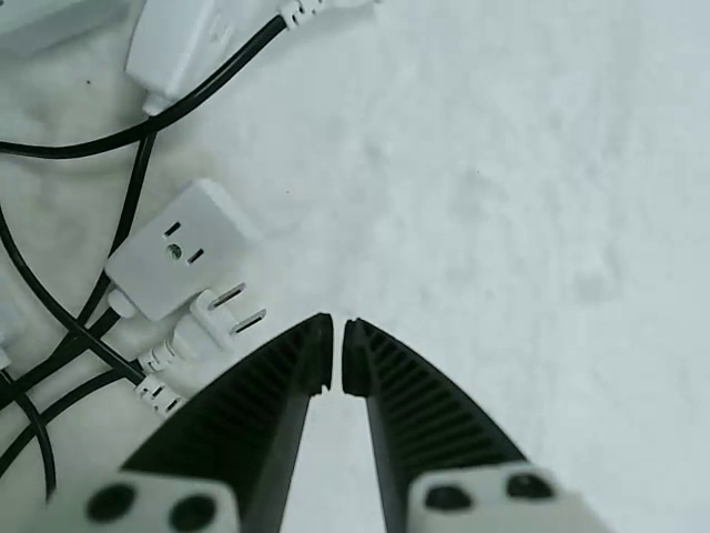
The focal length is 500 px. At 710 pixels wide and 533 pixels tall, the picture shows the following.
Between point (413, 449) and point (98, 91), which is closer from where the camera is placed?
point (413, 449)

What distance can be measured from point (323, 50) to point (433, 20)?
4.3 cm

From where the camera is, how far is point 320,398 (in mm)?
199

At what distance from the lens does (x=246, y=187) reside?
192 mm

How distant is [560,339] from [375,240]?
8.4 cm

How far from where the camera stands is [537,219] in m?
0.20

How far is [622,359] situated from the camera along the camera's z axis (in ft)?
0.66

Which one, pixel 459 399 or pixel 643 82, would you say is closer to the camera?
pixel 459 399

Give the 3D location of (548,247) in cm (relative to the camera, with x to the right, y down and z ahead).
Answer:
(7.2, -0.8, 19.7)

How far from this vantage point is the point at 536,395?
0.20 meters

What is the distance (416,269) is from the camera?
0.644 feet

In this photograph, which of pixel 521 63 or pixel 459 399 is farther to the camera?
pixel 521 63

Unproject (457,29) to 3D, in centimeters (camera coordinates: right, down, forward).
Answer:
(3.5, -9.0, 19.1)

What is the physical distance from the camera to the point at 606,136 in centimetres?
19.5

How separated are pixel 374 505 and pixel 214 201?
0.13 metres

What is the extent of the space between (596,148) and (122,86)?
18.2 cm

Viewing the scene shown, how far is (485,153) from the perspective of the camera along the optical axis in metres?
0.19

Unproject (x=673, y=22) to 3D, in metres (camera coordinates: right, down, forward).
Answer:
(0.120, -0.095, 0.194)

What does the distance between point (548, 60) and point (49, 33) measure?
0.18 meters

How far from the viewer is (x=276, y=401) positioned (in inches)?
4.00

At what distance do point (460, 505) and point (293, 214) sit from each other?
0.454 ft
